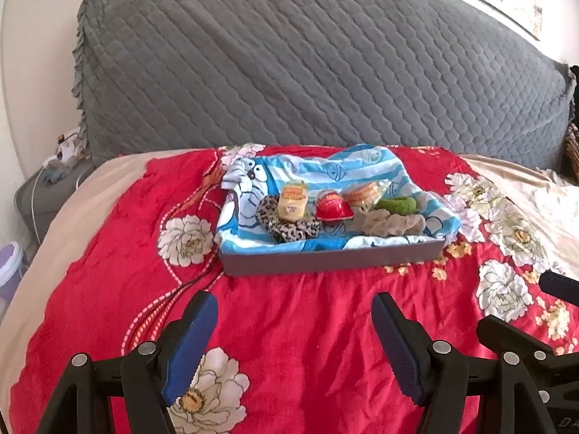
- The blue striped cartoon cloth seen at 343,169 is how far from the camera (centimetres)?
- I'd estimate 45.6cm.
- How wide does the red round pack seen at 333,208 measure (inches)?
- 2.0in or so.
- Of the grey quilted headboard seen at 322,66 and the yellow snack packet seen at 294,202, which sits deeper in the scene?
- The grey quilted headboard is further.
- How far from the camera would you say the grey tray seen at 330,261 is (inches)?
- Maybe 12.2in.
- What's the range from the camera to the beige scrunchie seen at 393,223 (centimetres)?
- It's 31.0cm away.
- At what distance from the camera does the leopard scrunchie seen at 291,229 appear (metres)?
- It's about 0.329m away.
